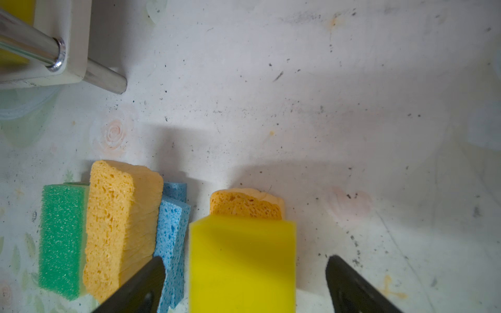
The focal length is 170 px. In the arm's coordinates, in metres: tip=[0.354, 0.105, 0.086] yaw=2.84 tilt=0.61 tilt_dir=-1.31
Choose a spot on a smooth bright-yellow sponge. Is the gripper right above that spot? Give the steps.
Smooth bright-yellow sponge: pixel (242, 250)
Where the gripper would land: (251, 255)
Gap right in the picture ≈ -0.006 m
Gap up in the picture ≈ 0.001 m
Picture right, in the arm's axes = (cos(yaw), sin(yaw)) = (cos(2.84), sin(2.84)) = (-0.955, 0.297)
Picture up, in the arm's axes = (-sin(yaw), cos(yaw)) = (-0.297, -0.955)
Move = gap right * picture right + gap up * picture up = -0.006 * (-0.955, 0.297) + 0.001 * (-0.297, -0.955) = (0.005, -0.003) m
Goal = tip + move = (0.354, 0.105) + (0.005, -0.003) = (0.359, 0.102) m
Distance to move = sqrt(0.005^2 + (-0.003)^2) = 0.006 m
Lined up (within 0.02 m)? 0.006 < 0.02, so yes
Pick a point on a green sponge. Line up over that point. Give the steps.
Green sponge: pixel (63, 236)
Where the gripper would land: (251, 255)
Gap right in the picture ≈ -0.229 m
Gap up in the picture ≈ -0.019 m, after correcting for the viewing angle (in raw pixels, the point is above the landing spot)
Picture right, in the arm's axes = (cos(yaw), sin(yaw)) = (cos(2.84), sin(2.84)) = (-0.955, 0.297)
Picture up, in the arm's axes = (-sin(yaw), cos(yaw)) = (-0.297, -0.955)
Move = gap right * picture right + gap up * picture up = -0.229 * (-0.955, 0.297) + (-0.019) * (-0.297, -0.955) = (0.224, -0.050) m
Goal = tip + move = (0.354, 0.105) + (0.224, -0.050) = (0.578, 0.055) m
Distance to move = sqrt(0.224^2 + (-0.050)^2) = 0.230 m
Lined up before moving (within 0.02 m)? 0.230 >= 0.02, so no
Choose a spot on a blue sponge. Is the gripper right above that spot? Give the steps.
Blue sponge: pixel (174, 210)
Where the gripper would land: (251, 255)
Gap right in the picture ≈ -0.084 m
Gap up in the picture ≈ 0.015 m
Picture right, in the arm's axes = (cos(yaw), sin(yaw)) = (cos(2.84), sin(2.84)) = (-0.955, 0.297)
Picture up, in the arm's axes = (-sin(yaw), cos(yaw)) = (-0.297, -0.955)
Move = gap right * picture right + gap up * picture up = -0.084 * (-0.955, 0.297) + 0.015 * (-0.297, -0.955) = (0.076, -0.039) m
Goal = tip + move = (0.354, 0.105) + (0.076, -0.039) = (0.430, 0.066) m
Distance to move = sqrt(0.076^2 + (-0.039)^2) = 0.085 m
Lined up (within 0.02 m)? 0.085 >= 0.02, so no
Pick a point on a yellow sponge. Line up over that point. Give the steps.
Yellow sponge: pixel (126, 188)
Where the gripper would land: (251, 255)
Gap right in the picture ≈ -0.106 m
Gap up in the picture ≈ 0.035 m
Picture right, in the arm's axes = (cos(yaw), sin(yaw)) = (cos(2.84), sin(2.84)) = (-0.955, 0.297)
Picture up, in the arm's axes = (-sin(yaw), cos(yaw)) = (-0.297, -0.955)
Move = gap right * picture right + gap up * picture up = -0.106 * (-0.955, 0.297) + 0.035 * (-0.297, -0.955) = (0.091, -0.065) m
Goal = tip + move = (0.354, 0.105) + (0.091, -0.065) = (0.445, 0.040) m
Distance to move = sqrt(0.091^2 + (-0.065)^2) = 0.112 m
Lined up before moving (within 0.02 m)? 0.112 >= 0.02, so no
